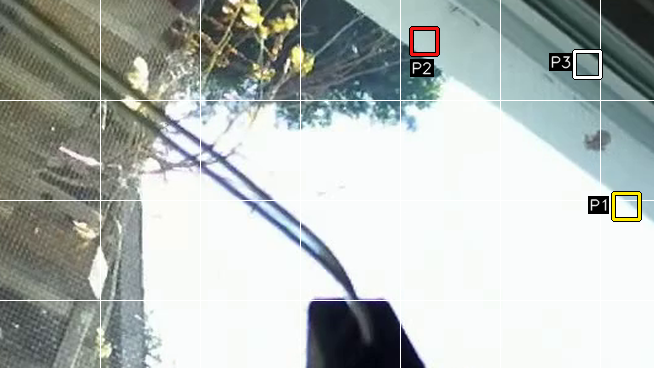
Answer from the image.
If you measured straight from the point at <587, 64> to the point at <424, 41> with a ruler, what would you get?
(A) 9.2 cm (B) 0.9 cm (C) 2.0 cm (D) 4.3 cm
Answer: A
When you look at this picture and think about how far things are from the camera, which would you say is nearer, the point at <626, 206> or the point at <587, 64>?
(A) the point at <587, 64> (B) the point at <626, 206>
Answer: A
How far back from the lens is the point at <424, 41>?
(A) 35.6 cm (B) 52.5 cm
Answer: B
